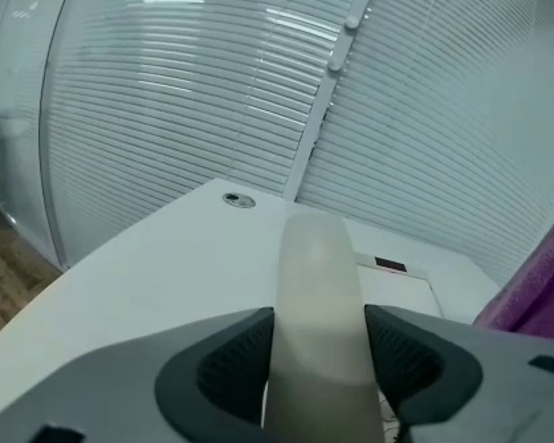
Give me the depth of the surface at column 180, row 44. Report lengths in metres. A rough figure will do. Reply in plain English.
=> Seen from the camera, the surface at column 180, row 44 lies at a depth of 0.39 metres.
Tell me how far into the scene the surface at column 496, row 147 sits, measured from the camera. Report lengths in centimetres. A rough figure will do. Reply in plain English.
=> The estimated depth of the surface at column 496, row 147 from the camera is 35 centimetres.
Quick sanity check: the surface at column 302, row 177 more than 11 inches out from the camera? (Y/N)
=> Y
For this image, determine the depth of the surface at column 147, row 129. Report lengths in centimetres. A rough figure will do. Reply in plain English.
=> The z-distance from the camera to the surface at column 147, row 129 is 50 centimetres.
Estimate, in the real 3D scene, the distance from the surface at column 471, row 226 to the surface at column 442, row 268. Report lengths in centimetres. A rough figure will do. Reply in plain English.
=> The segment joining the surface at column 471, row 226 and the surface at column 442, row 268 has a length of 26 centimetres.
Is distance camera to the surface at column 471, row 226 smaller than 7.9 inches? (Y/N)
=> N
